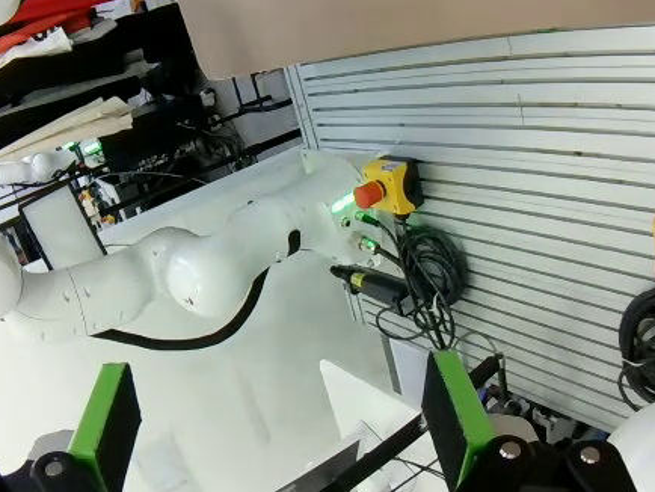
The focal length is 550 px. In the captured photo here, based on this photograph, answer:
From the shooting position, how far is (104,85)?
190.2 cm

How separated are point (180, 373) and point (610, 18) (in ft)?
6.102

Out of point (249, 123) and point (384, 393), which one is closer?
point (384, 393)

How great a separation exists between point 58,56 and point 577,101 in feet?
5.899

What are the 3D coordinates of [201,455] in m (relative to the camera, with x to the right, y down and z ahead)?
(-0.486, 0.842, 2.048)

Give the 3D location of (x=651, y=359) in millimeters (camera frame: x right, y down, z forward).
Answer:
(408, 147, 598)

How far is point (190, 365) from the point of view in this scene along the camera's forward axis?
6.418 ft

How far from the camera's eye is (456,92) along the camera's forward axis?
0.731 m

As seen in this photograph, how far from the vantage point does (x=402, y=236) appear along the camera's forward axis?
37.16 inches

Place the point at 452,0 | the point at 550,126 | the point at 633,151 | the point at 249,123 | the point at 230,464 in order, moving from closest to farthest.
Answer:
the point at 452,0 < the point at 633,151 < the point at 550,126 < the point at 230,464 < the point at 249,123

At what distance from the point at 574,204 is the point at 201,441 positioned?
70.67 inches

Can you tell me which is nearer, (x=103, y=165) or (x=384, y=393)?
(x=384, y=393)

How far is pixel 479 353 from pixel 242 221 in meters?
0.475

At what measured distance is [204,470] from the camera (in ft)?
6.776

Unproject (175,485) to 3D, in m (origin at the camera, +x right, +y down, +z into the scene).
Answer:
(-0.593, 0.984, 2.031)

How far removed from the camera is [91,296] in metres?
0.752

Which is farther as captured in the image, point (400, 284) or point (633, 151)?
point (400, 284)

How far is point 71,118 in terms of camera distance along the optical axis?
1.848 m

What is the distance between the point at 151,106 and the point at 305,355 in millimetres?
1937

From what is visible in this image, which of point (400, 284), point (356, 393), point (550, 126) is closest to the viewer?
point (550, 126)

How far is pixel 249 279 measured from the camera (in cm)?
86.4

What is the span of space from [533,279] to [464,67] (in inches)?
12.55

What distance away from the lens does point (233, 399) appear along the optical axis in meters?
2.063
